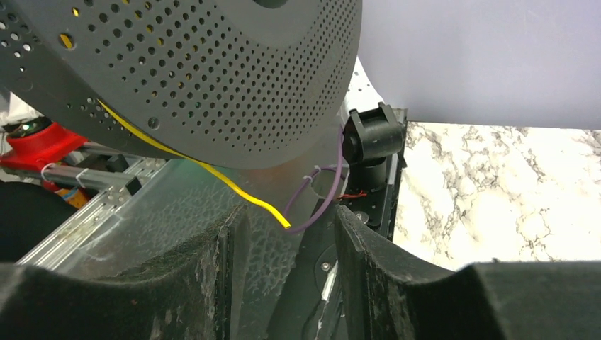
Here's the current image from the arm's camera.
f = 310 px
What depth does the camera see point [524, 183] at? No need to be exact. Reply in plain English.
Depth: 0.51 m.
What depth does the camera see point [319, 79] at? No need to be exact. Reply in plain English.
Depth: 0.16 m.
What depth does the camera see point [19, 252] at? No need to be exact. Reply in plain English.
Depth: 0.67 m.
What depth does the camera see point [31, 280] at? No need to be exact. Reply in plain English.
Depth: 0.03 m.
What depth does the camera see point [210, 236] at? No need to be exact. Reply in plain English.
Depth: 0.10 m.
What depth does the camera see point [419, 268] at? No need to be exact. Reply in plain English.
Depth: 0.07 m.
